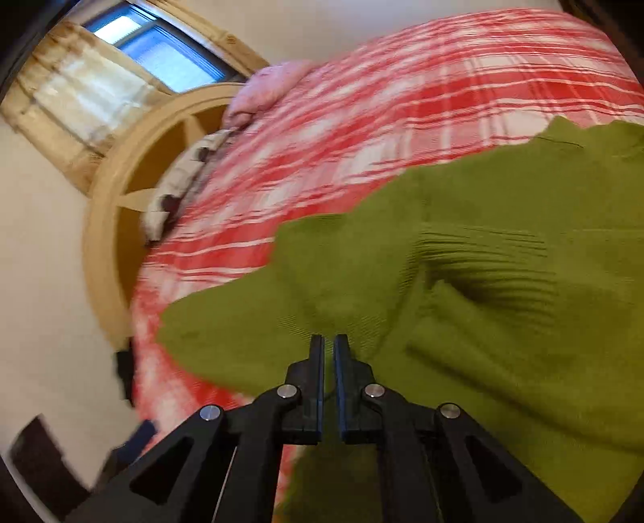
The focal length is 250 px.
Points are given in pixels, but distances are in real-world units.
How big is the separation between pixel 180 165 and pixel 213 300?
2.957 feet

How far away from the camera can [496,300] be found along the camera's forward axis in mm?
101

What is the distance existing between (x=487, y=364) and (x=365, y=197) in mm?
166

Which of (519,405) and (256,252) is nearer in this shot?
(519,405)

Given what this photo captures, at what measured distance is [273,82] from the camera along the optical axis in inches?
37.34

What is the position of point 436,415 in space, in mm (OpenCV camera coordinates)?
(36, 46, 66)

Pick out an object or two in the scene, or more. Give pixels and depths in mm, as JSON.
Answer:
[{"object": "ribbed cuff", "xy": [483, 258], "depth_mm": 108}]

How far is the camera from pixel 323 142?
0.338 m

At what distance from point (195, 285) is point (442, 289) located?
377mm

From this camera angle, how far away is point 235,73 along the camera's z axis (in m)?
1.224

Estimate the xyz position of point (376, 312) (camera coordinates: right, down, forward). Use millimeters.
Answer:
(30, 21, 141)

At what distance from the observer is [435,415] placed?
6.7 cm

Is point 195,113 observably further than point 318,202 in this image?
Yes

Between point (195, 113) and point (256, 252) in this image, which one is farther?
point (195, 113)

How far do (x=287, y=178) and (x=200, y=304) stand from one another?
0.222m

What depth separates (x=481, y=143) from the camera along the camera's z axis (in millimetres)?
152

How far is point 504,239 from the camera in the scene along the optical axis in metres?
0.105

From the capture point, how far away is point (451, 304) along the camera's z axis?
11.8cm
